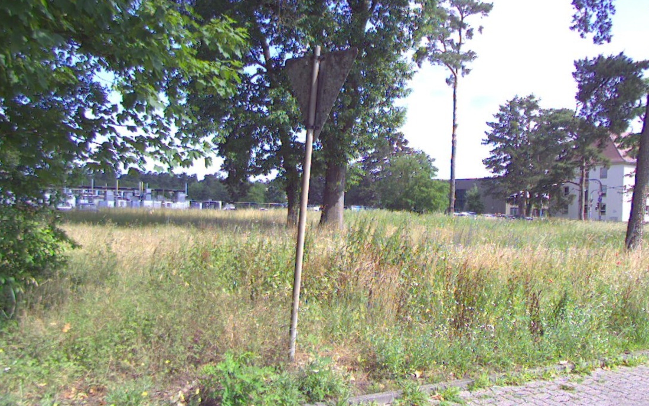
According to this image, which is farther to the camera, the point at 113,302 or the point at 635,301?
the point at 635,301

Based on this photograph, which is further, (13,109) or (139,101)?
(13,109)

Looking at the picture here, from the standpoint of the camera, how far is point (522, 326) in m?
6.22

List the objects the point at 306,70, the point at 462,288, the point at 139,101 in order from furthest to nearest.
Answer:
the point at 462,288 → the point at 139,101 → the point at 306,70

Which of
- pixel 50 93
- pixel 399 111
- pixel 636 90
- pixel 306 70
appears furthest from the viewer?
pixel 399 111

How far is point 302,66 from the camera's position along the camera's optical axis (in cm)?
498

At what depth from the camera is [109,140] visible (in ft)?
24.1

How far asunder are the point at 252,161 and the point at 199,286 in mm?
22885

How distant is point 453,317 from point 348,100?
25.6 m

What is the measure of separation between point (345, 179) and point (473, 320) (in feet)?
87.1

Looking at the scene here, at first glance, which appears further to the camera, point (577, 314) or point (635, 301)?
point (635, 301)

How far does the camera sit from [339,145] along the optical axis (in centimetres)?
2816

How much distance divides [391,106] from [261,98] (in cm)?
670

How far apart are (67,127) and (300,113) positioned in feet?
11.9

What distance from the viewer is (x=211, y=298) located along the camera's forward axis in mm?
5522

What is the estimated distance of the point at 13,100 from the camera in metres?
6.56

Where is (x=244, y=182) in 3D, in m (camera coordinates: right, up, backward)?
(-5.09, 1.24, -36.82)

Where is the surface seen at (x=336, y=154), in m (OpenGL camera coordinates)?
(0.55, 2.25, -28.44)

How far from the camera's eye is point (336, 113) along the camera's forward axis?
28.0 metres

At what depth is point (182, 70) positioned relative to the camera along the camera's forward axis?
24.1 ft

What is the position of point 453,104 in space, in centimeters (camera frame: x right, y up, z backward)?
(1208, 879, -5524)

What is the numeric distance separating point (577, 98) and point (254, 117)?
13.9 m

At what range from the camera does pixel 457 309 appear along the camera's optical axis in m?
6.28
